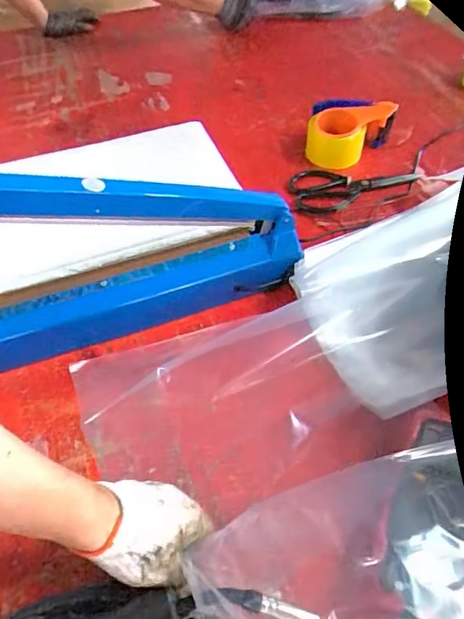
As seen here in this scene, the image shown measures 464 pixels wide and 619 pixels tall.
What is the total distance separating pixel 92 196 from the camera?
518mm

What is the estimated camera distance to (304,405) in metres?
0.564

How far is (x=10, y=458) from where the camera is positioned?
1.129ft

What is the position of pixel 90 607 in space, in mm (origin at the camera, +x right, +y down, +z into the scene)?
(-126, 264, 433)

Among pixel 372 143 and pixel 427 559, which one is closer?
pixel 427 559

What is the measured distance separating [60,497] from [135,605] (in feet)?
0.509

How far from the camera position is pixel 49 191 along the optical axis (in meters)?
0.491

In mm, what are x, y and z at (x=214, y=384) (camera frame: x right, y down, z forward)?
(-21, 92, 599)

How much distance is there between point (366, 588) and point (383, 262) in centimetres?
40.4

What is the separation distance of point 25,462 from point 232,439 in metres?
0.263

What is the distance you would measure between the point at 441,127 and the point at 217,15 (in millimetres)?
667

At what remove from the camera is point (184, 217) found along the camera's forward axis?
586 millimetres

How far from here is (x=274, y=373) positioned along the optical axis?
591 millimetres

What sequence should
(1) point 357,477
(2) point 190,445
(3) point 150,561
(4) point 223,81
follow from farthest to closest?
(4) point 223,81
(2) point 190,445
(1) point 357,477
(3) point 150,561

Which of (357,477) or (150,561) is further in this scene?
(357,477)

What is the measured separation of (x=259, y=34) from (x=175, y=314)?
3.000 ft

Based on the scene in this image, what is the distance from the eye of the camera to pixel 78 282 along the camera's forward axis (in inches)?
23.73

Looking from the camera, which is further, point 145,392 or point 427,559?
point 145,392

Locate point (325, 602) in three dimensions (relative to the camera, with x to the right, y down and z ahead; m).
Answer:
(0.084, 0.263, 0.439)

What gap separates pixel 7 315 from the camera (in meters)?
0.589

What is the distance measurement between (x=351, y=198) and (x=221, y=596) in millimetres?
614

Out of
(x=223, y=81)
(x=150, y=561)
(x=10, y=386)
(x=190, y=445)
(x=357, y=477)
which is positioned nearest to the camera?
(x=150, y=561)

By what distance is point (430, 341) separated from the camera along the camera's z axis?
619 millimetres
